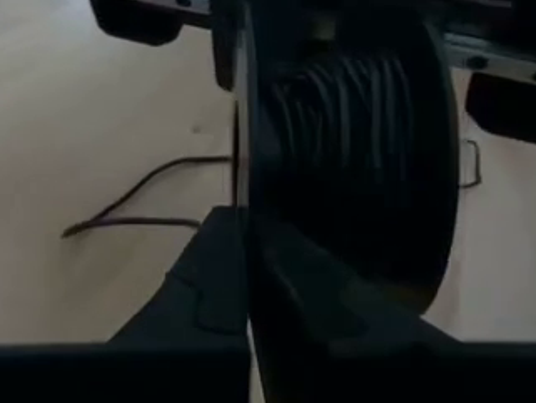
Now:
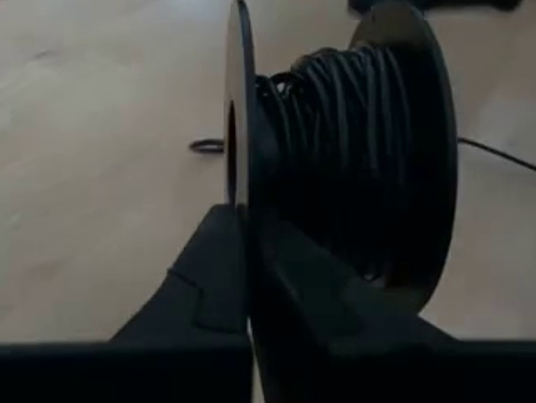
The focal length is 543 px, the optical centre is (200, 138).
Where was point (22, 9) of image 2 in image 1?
out of view
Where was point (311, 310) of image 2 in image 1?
on the gripper
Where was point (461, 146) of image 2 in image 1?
hidden
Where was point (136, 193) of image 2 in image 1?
out of view
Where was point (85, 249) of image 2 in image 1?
out of view
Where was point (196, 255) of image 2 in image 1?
on the gripper
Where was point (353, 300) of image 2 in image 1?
on the gripper
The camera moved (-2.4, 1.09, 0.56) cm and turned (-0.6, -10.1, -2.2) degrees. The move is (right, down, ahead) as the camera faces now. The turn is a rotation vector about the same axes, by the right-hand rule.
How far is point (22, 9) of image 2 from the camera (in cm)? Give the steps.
Match in image 1: out of view, so can't triangulate
Depth ≈ 26.1 cm
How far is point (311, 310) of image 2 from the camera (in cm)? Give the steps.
Match in image 1: it moves with the camera, so can't triangulate
Depth ≈ 6.6 cm
